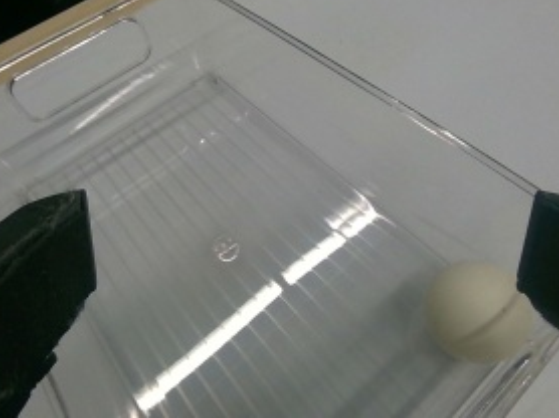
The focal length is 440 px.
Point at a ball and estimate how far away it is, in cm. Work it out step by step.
Pixel: (477, 308)
Endpoints: (480, 264), (480, 362)
Apparent size = 362 - 264 = 98 px
Physical size ~ 3.7 cm
Depth = focal length * physical size / apparent size = 440 * 3.7 / 98 = 16.6 cm
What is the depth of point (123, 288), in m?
0.23
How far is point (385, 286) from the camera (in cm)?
21.7
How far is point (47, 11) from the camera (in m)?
1.31
